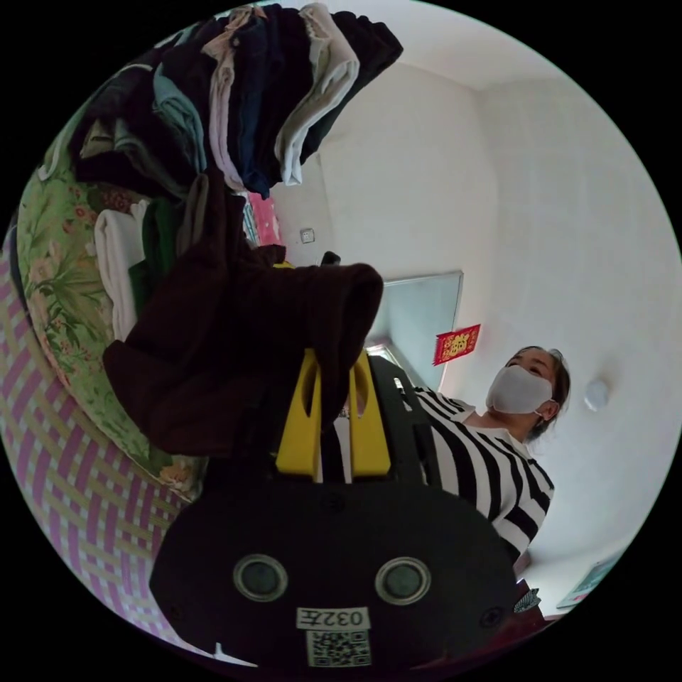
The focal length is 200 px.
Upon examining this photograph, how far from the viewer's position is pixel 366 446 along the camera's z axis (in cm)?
6.9

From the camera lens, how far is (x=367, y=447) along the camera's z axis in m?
0.07
